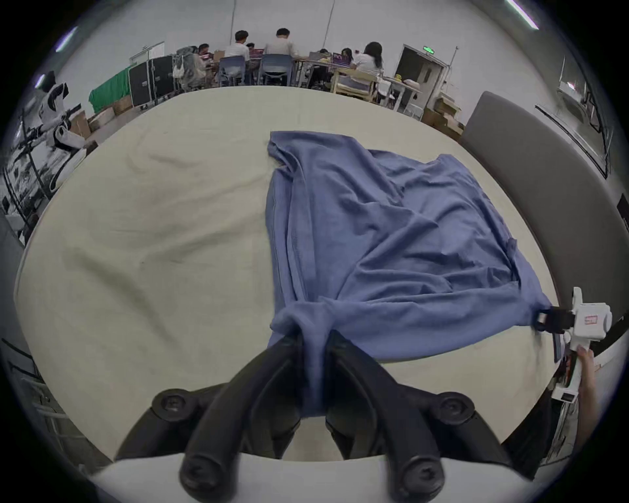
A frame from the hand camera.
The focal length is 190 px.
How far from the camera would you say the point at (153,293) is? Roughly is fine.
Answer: Maybe 14 cm.
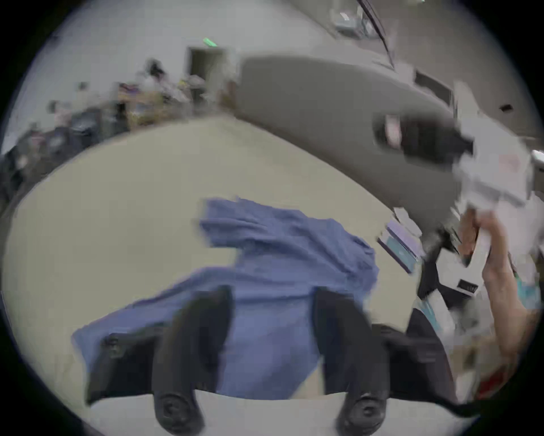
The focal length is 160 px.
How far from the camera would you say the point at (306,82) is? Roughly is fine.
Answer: Maybe 60 cm.
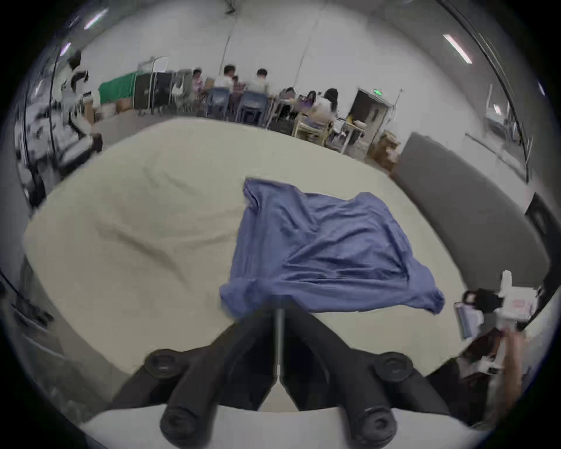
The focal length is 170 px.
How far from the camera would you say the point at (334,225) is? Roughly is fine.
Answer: Maybe 48 cm.
